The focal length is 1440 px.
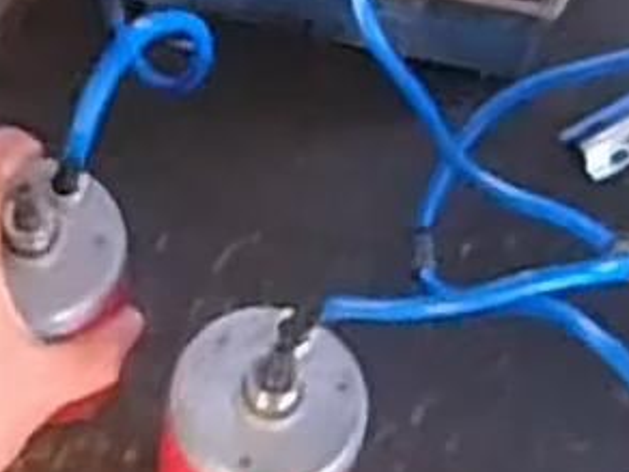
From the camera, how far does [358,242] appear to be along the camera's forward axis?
2.353ft

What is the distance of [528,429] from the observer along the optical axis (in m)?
0.716

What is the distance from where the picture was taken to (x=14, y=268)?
1.798 feet

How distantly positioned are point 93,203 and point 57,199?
0.017 meters

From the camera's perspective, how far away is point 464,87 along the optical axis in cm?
76.1

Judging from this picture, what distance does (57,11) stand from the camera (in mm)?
764

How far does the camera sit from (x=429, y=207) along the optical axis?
68.5 centimetres

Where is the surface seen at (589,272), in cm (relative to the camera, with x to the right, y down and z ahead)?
(9.5, 1.2, 52.0)

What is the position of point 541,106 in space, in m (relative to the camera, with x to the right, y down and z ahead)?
(0.124, -0.072, 0.805)

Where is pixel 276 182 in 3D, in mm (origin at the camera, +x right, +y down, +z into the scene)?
(-19, -27, 733)

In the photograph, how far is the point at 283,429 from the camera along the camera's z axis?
0.545 m

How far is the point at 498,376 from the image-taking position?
0.717 metres

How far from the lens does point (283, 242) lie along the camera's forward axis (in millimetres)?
721
